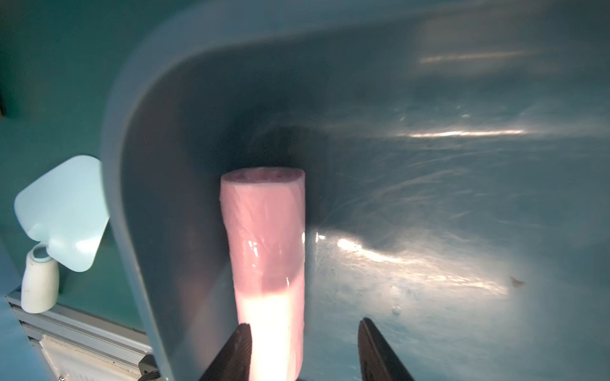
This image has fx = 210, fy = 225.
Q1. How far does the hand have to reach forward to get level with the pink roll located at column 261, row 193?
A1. Roughly 0.019 metres.

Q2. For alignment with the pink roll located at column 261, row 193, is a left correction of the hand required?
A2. yes

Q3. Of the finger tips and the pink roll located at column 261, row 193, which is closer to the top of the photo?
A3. The pink roll located at column 261, row 193.

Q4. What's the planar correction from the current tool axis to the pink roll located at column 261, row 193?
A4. Left by 0.017 metres and up by 0.050 metres.

